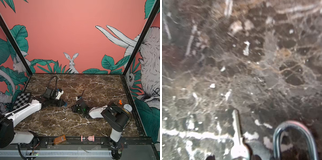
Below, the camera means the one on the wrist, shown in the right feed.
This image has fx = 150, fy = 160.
The distance between the camera and the small silver key @ 237,147 comes out to 12.8 cm.
The camera is separated from point 319,32 by 10.4 cm.
Judging by eye, the brown marble tabletop @ 297,42 is 11.2 cm from the camera.
Relative to the camera, point 215,32 is deeper than point 246,155 by 4.0 cm.
